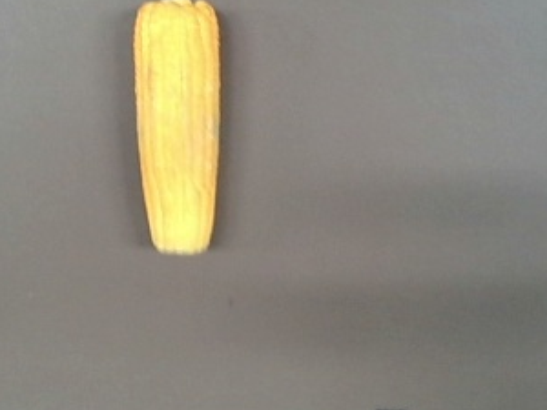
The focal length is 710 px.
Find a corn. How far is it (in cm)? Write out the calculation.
Location: (175, 30)
Edges: (136, 127), (218, 124)
Apparent size = √((218 − 136)² + (127 − 124)²) = 82 px
True size ≈ 4.9 cm
Distance from the camera = focal length × true size / apparent size = 710 × 4.9 / 82 = 42.4 cm
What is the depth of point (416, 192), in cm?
47.0
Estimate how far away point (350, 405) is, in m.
0.493
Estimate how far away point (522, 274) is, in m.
0.481
